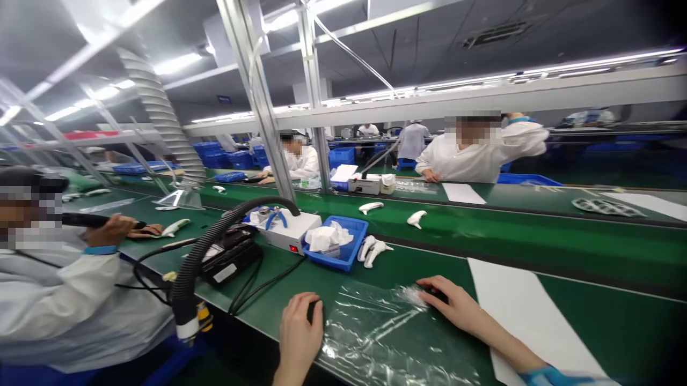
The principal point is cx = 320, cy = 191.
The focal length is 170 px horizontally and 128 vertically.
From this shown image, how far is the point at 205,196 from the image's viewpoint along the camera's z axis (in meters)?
1.153

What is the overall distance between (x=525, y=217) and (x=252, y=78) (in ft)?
4.111

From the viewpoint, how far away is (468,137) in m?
0.850

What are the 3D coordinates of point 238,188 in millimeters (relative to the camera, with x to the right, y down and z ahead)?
(-585, -24, 1191)

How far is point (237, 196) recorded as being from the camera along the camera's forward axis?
1.161m

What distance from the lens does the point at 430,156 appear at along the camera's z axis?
3.580 feet

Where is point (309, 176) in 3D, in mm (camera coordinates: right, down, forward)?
(-73, -120, 1093)

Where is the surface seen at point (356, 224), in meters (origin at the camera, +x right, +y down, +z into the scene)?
(0.121, 0.153, 0.570)

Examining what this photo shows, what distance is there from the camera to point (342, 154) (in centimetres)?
336.0

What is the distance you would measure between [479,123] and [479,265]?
85.4 cm

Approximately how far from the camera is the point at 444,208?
1.066 meters

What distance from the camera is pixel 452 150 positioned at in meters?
0.945

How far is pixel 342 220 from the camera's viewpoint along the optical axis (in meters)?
0.587

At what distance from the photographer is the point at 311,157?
134.9cm
